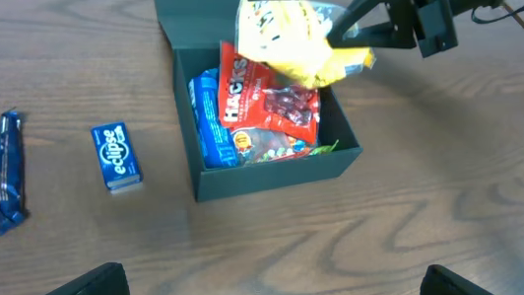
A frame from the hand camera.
Measured along its longest side, the blue Eclipse gum pack near [109, 134] is about 8.1cm.
